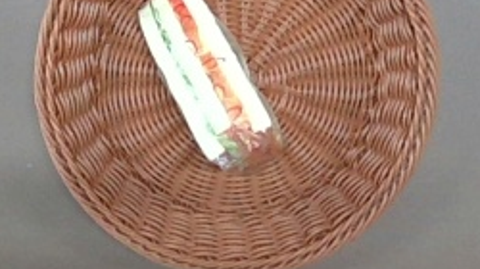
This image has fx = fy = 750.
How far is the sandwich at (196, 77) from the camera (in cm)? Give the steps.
Actual size ≈ 5.4 cm
Edge pixels: (169, 92), (238, 55)
Size in pixels = √((238 - 169)² + (92 - 55)²) = 78 px
Distance from the camera = focal length · actual size / size in pixels = 750 · 5.4 / 78 = 51.9 cm
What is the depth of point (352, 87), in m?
0.58
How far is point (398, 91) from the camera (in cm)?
56.3
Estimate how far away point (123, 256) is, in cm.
63.2
